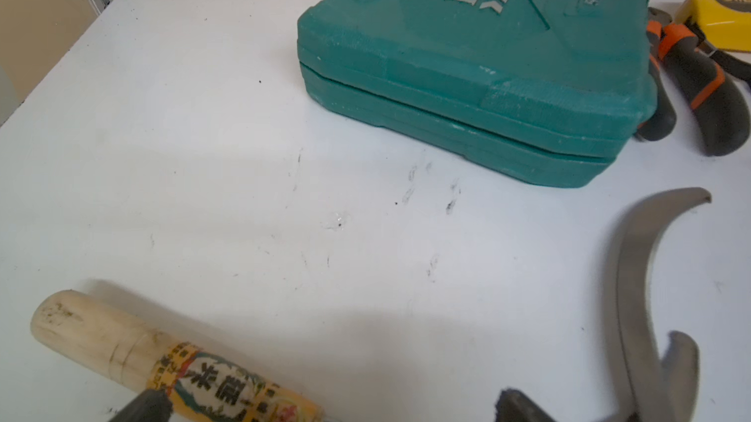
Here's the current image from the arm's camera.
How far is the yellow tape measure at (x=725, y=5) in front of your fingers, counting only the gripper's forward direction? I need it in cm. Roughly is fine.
~22cm

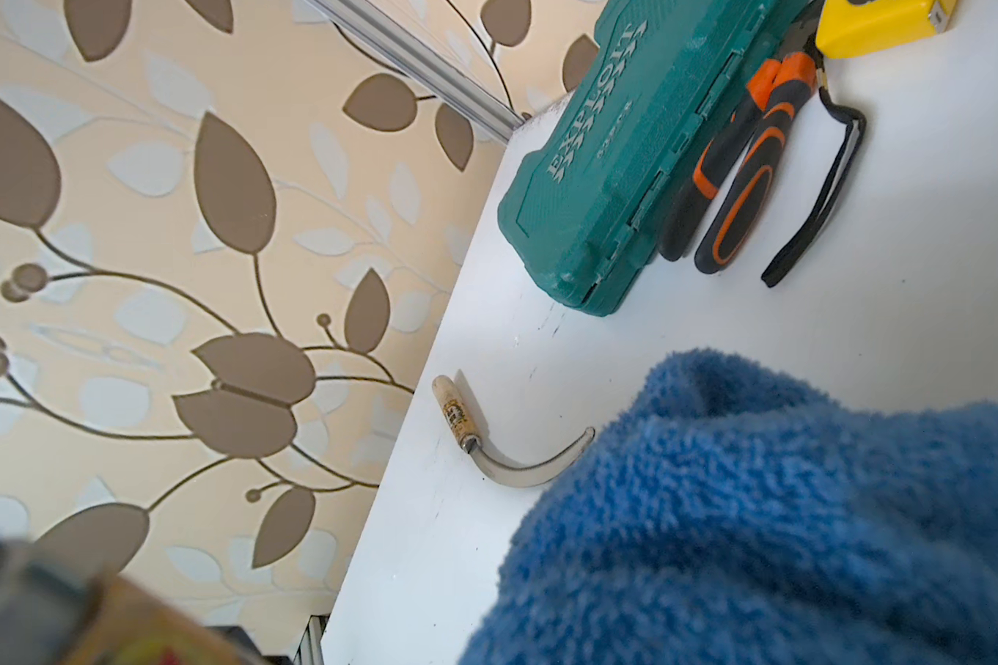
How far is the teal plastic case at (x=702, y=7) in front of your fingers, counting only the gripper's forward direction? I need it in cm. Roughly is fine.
~28cm

